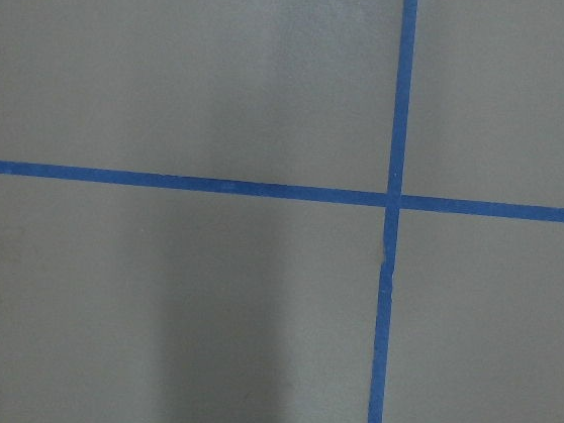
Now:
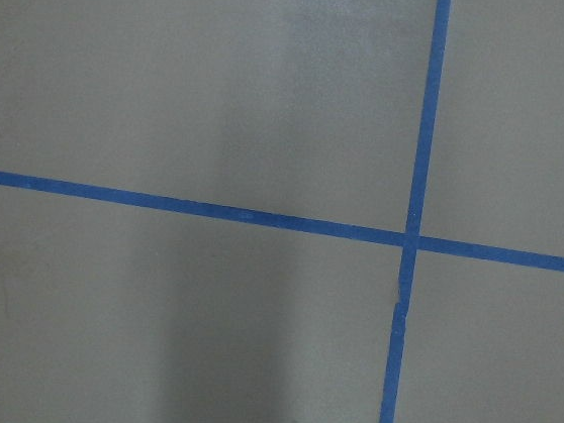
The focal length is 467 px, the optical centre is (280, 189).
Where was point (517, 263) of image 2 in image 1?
[499, 216]
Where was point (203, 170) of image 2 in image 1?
[183, 143]
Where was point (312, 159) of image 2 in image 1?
[291, 125]
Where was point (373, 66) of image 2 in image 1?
[346, 27]
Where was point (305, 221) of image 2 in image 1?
[288, 188]
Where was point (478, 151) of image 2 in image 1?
[456, 107]
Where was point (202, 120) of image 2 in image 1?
[178, 94]
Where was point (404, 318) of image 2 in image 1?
[391, 277]
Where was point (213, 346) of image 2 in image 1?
[205, 317]
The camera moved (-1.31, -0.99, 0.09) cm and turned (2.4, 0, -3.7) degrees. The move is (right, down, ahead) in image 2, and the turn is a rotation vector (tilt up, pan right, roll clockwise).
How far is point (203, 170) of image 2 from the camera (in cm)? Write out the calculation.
In image 1: (183, 143)
Lens distortion: small
With the camera's turn undone = (183, 143) rotated by (-2.4, 0, 3.7) degrees = (186, 157)
Disparity in x = 186 - 203 = -17 px
Pixels from centre = 186 - 280 = -94 px
Depth = (focal length × move right - pixels from centre × move ahead) / disparity = (467 × (-1.31) - (-94) × 0.09) / (-17) = (-611.77 - (-8.46)) / (-17) = -603.31 / (-17) = 35.5 cm
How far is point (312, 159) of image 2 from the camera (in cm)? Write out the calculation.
In image 1: (291, 125)
Lens distortion: small
With the camera's turn undone = (291, 125) rotated by (-2.4, 0, 3.7) degrees = (294, 146)
Disparity in x = 294 - 312 = -18 px
Pixels from centre = 294 - 280 = 14 px
Depth = (focal length × move right - pixels from centre × move ahead) / disparity = (467 × (-1.31) - 14 × 0.09) / (-18) = (-611.77 - 1.26) / (-18) = -613.03 / (-18) = 34.1 cm
